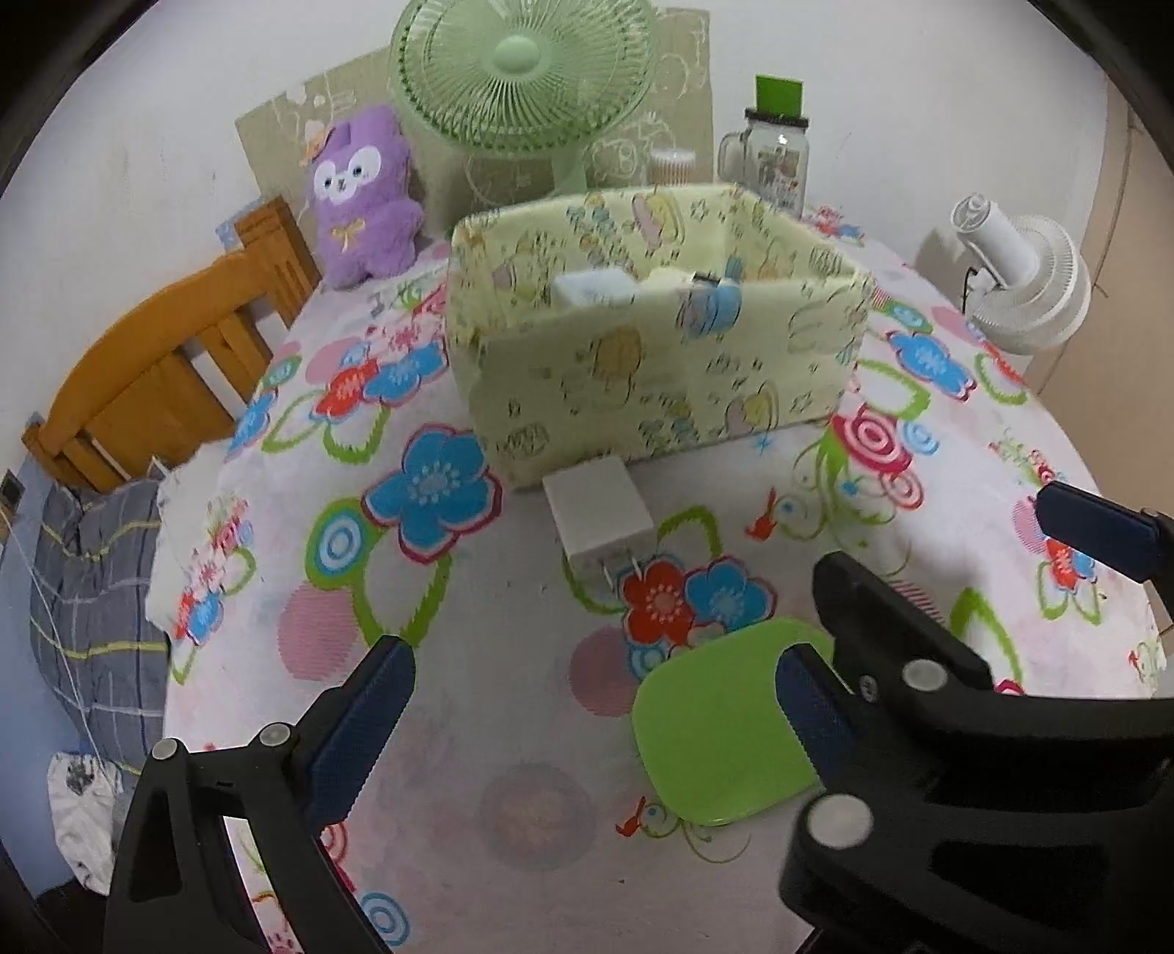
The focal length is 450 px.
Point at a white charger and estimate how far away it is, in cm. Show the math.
Position in the image: (600, 518)
Opposite edges: (582, 463), (622, 573)
Span in the image = sqrt((622 - 582)^2 + (573 - 463)^2) = 117 px
Real span: about 5.4 cm
Depth = focal length * real span / span in the image = 450 * 5.4 / 117 = 20.8 cm
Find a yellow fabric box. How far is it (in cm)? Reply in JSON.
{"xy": [661, 353], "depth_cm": 17.0}
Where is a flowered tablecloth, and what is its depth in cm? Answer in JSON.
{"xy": [470, 646], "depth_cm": 19.1}
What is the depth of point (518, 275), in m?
0.269
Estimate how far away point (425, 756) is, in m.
0.164
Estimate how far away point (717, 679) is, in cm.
16.5
